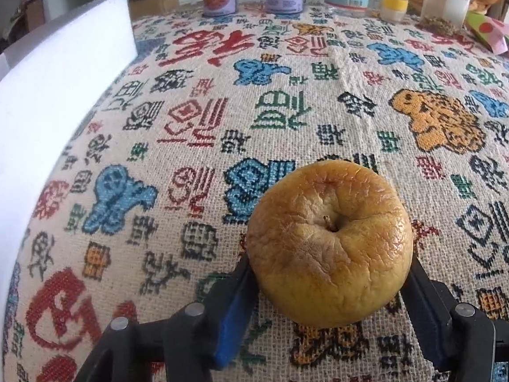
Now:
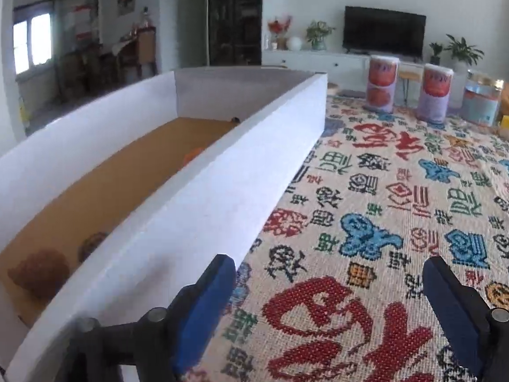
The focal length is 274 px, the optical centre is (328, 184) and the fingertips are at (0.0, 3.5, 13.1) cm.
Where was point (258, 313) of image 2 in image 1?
[24, 323]
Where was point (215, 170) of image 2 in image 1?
out of view
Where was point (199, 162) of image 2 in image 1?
out of view
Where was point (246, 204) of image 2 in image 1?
out of view
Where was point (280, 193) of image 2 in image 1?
[54, 159]
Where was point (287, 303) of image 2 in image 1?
[38, 308]
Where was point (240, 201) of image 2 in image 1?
out of view
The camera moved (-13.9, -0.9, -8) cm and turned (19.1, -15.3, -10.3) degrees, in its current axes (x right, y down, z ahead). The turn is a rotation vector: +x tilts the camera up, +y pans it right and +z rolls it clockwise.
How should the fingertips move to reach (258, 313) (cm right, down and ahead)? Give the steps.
Same point in image 1: (24, 323)
Lens distortion: too large to triangulate
Depth by eye: about 17.1 cm
Right of the camera: about -4.8 cm
Down from the camera: about 8.9 cm
From the fingertips = (right, down, depth) - fingertips = (-4.8, 8.9, 17.1) - (0.0, 3.5, 13.1) = (-4.8, 5.4, 4.0) cm
Between the fingers? no
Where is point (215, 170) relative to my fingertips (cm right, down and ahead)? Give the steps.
Same point in image 1: out of view, so can't triangulate
Depth by eye: about 15.0 cm
Right of the camera: about -6.6 cm
Down from the camera: about -0.8 cm
From the fingertips = (right, down, depth) - fingertips = (-6.6, -0.8, 15.0) - (0.0, 3.5, 13.1) = (-6.6, -4.3, 1.9) cm
Between the fingers? no
